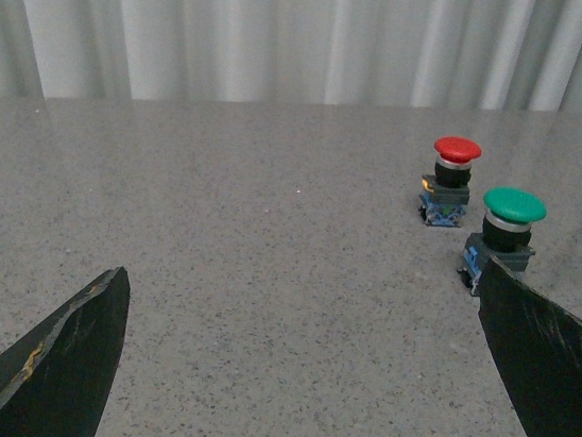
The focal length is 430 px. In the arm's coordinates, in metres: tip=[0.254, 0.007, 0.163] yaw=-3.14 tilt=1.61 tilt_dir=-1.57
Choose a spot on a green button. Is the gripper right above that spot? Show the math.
Green button: at (511, 203)
Where the gripper would land: below the picture
Offset right in the picture ≈ 0.160 m
Offset up in the picture ≈ 0.160 m
Picture right, in the arm's axes = (cos(yaw), sin(yaw)) = (cos(-3.14), sin(-3.14)) = (-1.000, -0.002)
Picture up, in the arm's axes = (-sin(yaw), cos(yaw)) = (0.002, -1.000)
Move = offset right × picture right + offset up × picture up = 0.160 × (-1.000, -0.002) + 0.160 × (0.002, -1.000) = (-0.160, -0.160) m
Target = tip + move = (0.254, 0.007) + (-0.160, -0.160) = (0.094, -0.153) m
Length of the move = √((-0.160)² + (-0.160)²) = 0.226 m
Lined up (within 0.02 m)? 0.226 ≥ 0.02, so no
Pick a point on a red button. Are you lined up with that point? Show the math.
Red button: at (455, 149)
Where the gripper would land: below the picture
Offset right in the picture ≈ 0.157 m
Offset up in the picture ≈ 0.246 m
Picture right, in the arm's axes = (cos(yaw), sin(yaw)) = (cos(-3.14), sin(-3.14)) = (-1.000, -0.002)
Picture up, in the arm's axes = (-sin(yaw), cos(yaw)) = (0.002, -1.000)
Move = offset right × picture right + offset up × picture up = 0.157 × (-1.000, -0.002) + 0.246 × (0.002, -1.000) = (-0.157, -0.246) m
Target = tip + move = (0.254, 0.007) + (-0.157, -0.246) = (0.097, -0.239) m
Length of the move = √((-0.157)² + (-0.246)²) = 0.292 m
Lined up (within 0.02 m)? 0.292 ≥ 0.02, so no
